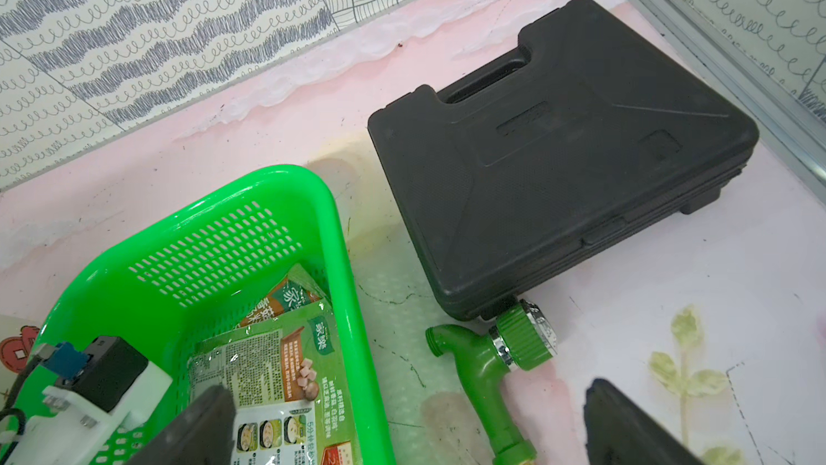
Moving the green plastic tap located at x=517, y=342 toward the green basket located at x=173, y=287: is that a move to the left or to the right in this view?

left

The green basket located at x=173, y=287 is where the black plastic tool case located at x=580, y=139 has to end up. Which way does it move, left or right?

left

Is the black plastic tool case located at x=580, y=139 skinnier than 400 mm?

yes

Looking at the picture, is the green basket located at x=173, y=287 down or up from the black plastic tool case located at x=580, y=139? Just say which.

down

